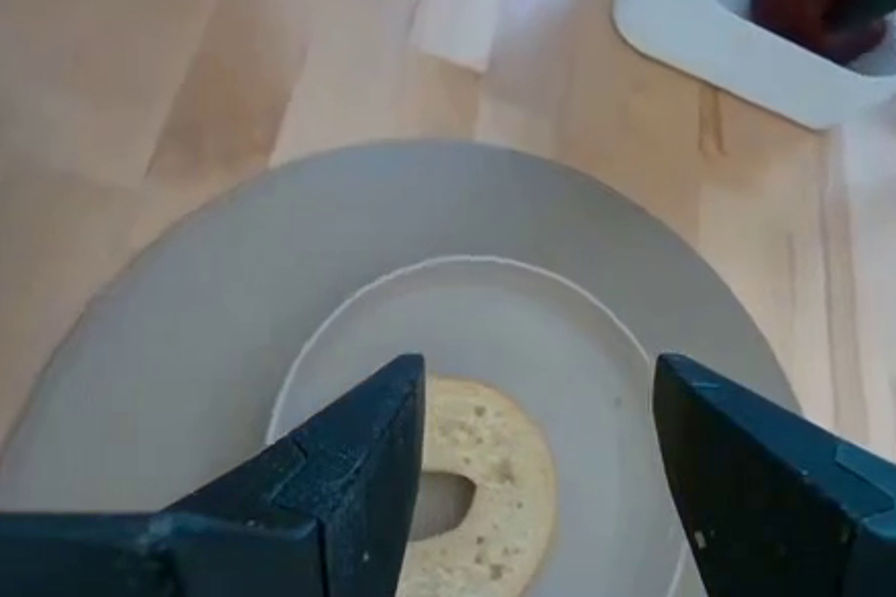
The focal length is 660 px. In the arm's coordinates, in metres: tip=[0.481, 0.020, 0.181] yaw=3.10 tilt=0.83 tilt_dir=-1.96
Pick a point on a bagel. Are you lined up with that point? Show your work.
Bagel: at (481, 471)
Where the gripper would land if it went straight down: (344, 482)
Offset right in the image ≈ 0.053 m
Offset up in the image ≈ 0.004 m
Image right, in the arm's axes = (cos(yaw), sin(yaw)) = (cos(3.10), sin(3.10)) = (-0.999, 0.042)
Image up, in the arm's axes = (-sin(yaw), cos(yaw)) = (-0.042, -0.999)
Move = offset right · image right + offset up · image up = 0.053 · (-0.999, 0.042) + 0.004 · (-0.042, -0.999) = (-0.053, -0.002) m
Target = tip + move = (0.481, 0.020) + (-0.053, -0.002) = (0.428, 0.018) m
Distance to move = √((-0.053)² + (-0.002)²) = 0.053 m
Lined up (within 0.02 m)? 0.053 ≥ 0.02, so no
